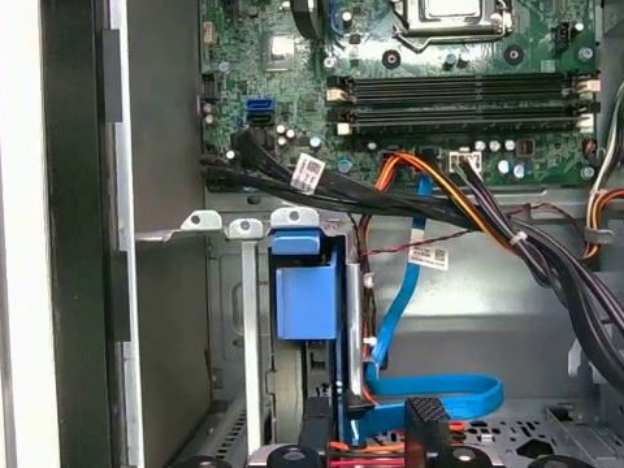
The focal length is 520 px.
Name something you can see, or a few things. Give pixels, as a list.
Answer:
- blue data cable [459,384]

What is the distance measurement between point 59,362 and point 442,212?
0.187m

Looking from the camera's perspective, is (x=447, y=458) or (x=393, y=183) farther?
(x=393, y=183)

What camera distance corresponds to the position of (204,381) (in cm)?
32.9

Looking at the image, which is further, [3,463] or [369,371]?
[3,463]

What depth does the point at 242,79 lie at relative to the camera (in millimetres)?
328

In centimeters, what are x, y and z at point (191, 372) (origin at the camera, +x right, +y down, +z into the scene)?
(-7.0, 8.0, 30.4)

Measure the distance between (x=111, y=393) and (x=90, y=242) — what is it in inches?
2.07

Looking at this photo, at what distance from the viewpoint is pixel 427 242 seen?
0.900 ft

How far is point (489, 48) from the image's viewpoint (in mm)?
311

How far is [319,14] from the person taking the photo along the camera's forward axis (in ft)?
0.931

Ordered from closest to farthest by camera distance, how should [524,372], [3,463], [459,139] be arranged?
[459,139], [524,372], [3,463]

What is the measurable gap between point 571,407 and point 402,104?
0.226m

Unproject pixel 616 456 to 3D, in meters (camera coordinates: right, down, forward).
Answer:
(0.169, 0.124, 0.277)

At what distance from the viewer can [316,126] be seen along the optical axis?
1.062 ft

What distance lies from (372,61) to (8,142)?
10.18 inches

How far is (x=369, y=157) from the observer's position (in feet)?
1.048

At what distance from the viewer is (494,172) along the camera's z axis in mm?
313
